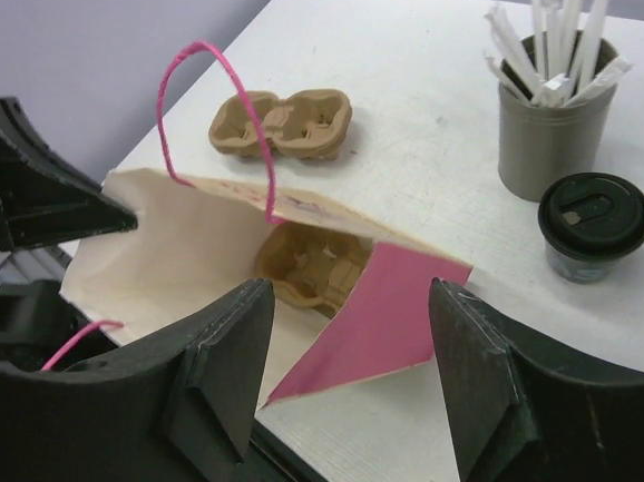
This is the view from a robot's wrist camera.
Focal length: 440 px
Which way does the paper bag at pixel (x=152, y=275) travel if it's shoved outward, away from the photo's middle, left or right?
Left
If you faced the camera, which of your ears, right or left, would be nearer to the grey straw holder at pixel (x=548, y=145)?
Left
